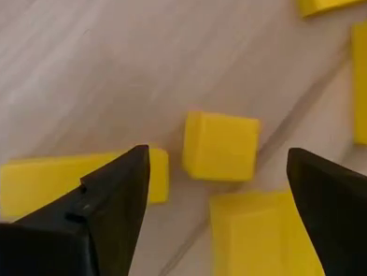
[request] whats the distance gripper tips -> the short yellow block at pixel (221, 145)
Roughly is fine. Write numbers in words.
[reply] one inch
